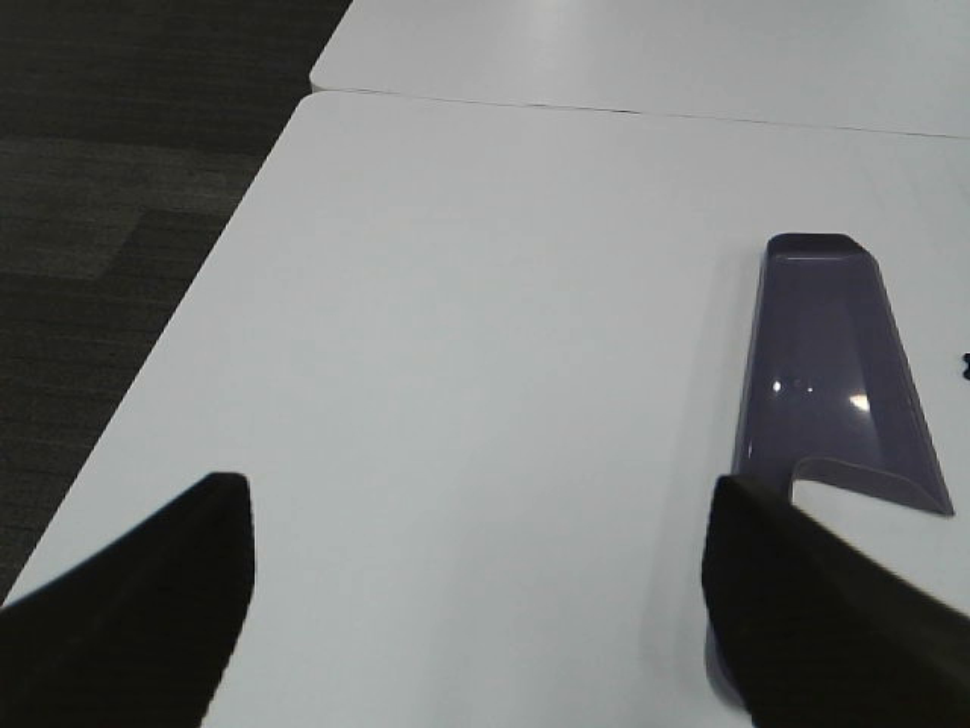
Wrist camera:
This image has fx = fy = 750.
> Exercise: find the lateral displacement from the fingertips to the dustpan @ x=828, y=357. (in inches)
right by 8.4 in
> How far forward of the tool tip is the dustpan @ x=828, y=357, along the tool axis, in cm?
31.6 cm
